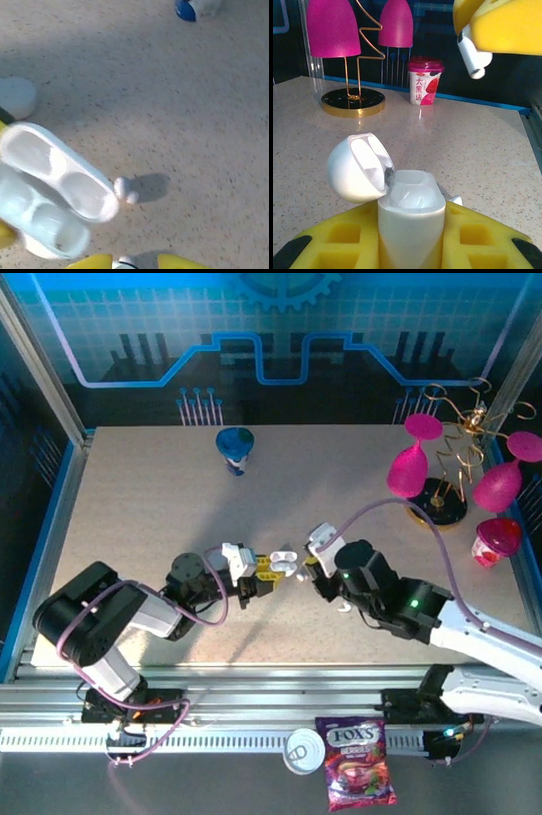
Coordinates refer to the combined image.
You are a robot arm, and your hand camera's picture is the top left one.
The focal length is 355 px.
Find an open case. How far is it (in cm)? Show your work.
Location: (38, 192)
Edge pixels: (12, 226), (75, 153)
Size in pixels = √((75 - 12)² + (226 - 153)²) = 96 px
Real size ≈ 4.0 cm
Depth = focal length · real size / size in pixels = 355 · 4.0 / 96 = 14.8 cm
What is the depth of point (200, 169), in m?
0.361
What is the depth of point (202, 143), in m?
0.379
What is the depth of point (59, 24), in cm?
44.6
